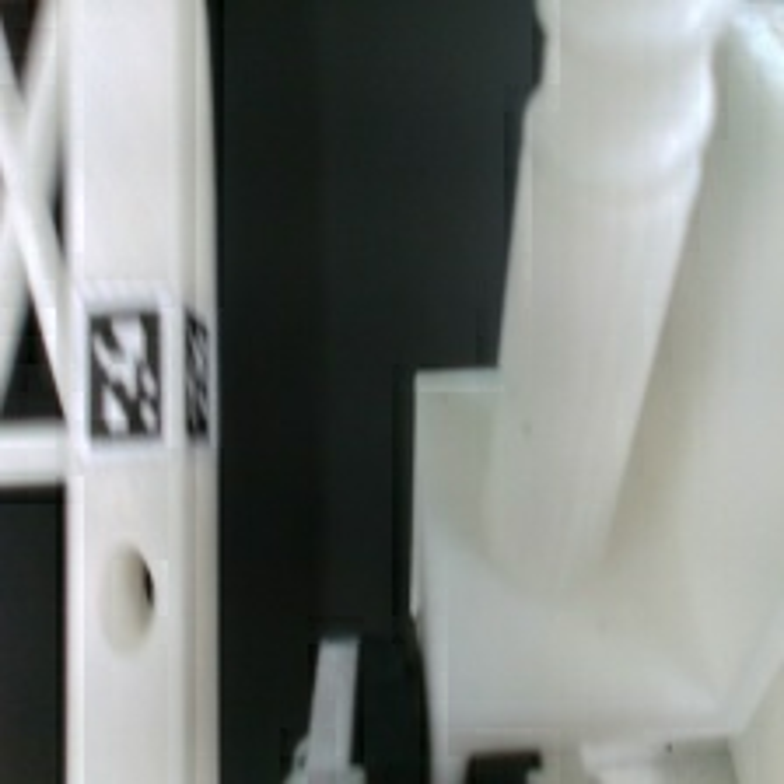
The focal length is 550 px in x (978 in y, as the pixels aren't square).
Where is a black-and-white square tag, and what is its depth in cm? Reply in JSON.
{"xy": [124, 386], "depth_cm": 14.7}
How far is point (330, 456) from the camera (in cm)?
17.6
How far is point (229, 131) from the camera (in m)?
0.18
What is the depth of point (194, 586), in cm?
15.3
